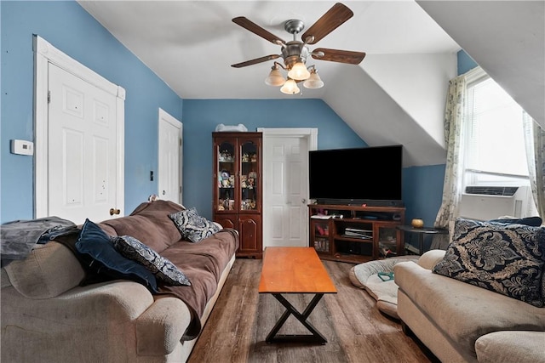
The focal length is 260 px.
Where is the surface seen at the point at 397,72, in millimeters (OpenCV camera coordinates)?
(1435, -1254, 3012)

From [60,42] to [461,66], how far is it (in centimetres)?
374

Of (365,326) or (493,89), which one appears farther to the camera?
(493,89)

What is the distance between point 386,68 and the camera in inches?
118

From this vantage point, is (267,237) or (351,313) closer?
(351,313)

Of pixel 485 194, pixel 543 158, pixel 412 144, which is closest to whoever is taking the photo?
pixel 543 158

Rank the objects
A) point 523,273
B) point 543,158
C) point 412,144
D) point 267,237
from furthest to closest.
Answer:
point 267,237 → point 412,144 → point 543,158 → point 523,273

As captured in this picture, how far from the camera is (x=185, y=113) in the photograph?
14.4ft

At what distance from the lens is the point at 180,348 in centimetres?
145

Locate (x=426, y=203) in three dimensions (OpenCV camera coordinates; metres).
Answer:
(2.05, 0.30, 3.50)

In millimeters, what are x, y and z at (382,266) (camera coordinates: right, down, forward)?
(1307, 1009, 3104)

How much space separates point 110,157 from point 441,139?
3520 millimetres

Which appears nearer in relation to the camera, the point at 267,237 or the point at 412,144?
the point at 412,144

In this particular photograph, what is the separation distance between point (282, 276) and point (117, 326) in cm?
106

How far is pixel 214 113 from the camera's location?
4.37m

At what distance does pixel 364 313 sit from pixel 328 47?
2.57 m

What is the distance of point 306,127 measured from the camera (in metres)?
4.32

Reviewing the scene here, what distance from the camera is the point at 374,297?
2.52m

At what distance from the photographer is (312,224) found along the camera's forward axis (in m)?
3.97

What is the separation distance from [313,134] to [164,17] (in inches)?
107

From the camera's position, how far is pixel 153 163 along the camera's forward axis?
3270 mm

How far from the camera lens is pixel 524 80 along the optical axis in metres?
1.61

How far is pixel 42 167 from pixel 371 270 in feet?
10.4
